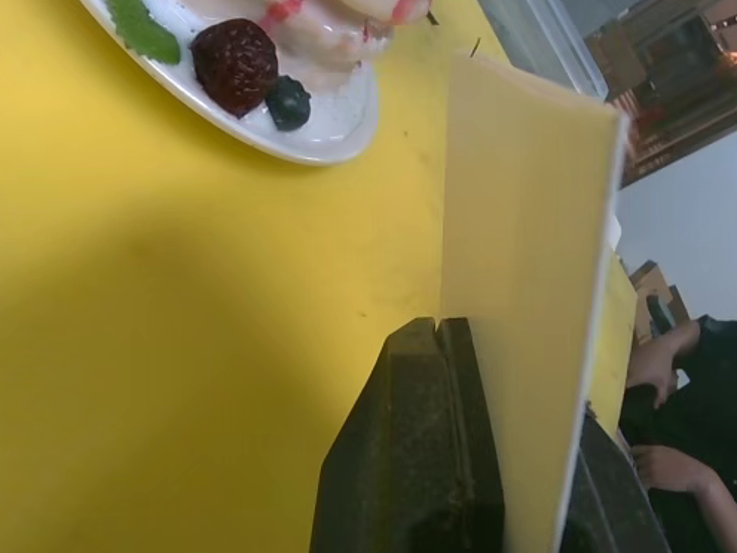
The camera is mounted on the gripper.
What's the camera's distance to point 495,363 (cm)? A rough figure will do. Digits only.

6

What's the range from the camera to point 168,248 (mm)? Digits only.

120

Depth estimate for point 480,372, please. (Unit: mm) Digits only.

68

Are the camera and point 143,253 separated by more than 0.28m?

no

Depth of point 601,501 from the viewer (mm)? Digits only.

59

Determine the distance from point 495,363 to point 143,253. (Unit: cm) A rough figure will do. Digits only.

8

